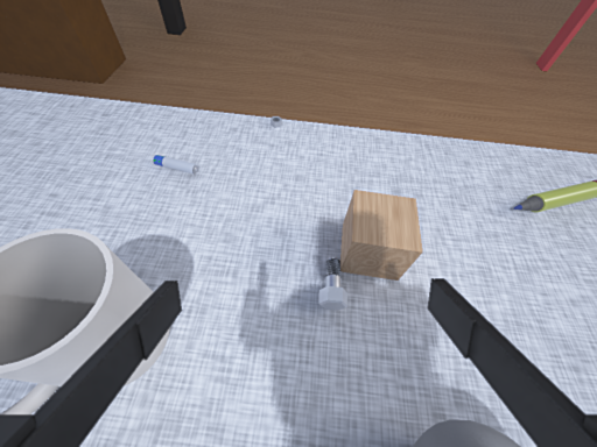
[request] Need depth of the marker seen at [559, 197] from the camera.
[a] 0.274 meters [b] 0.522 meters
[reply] [a]
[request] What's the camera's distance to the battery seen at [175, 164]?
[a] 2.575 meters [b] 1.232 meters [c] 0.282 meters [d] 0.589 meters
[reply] [c]
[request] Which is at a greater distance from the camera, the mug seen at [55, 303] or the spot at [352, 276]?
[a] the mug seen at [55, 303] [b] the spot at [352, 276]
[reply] [b]
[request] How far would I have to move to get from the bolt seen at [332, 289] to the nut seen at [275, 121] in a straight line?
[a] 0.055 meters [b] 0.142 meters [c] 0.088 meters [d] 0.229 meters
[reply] [d]
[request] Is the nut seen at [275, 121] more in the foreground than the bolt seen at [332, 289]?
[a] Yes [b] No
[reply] [b]
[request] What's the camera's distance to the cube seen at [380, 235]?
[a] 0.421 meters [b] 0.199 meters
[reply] [b]
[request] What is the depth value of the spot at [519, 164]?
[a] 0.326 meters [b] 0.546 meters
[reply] [a]
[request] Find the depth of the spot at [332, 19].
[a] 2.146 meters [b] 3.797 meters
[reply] [a]
